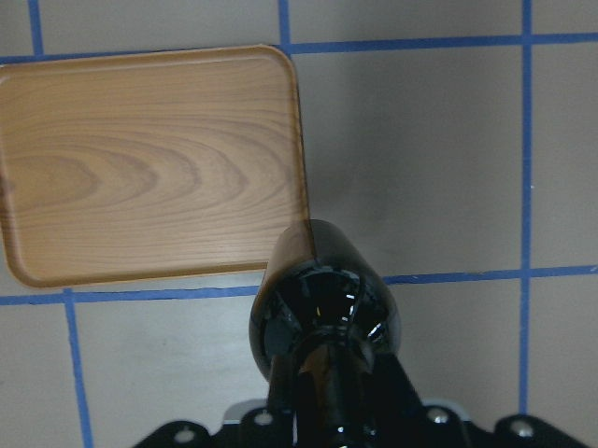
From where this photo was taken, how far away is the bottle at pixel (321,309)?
187mm
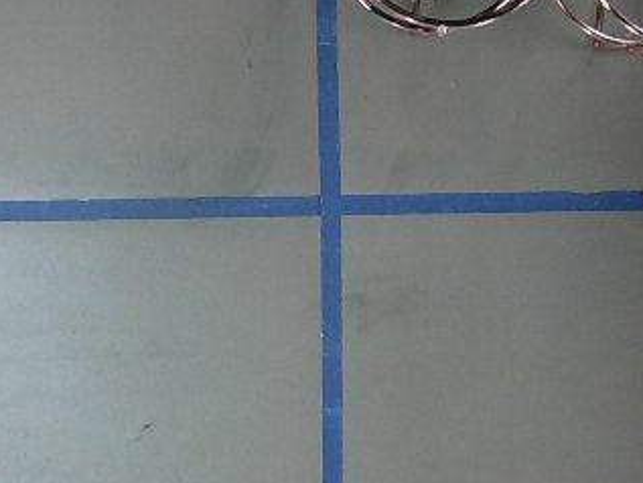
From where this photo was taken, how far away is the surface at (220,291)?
458mm
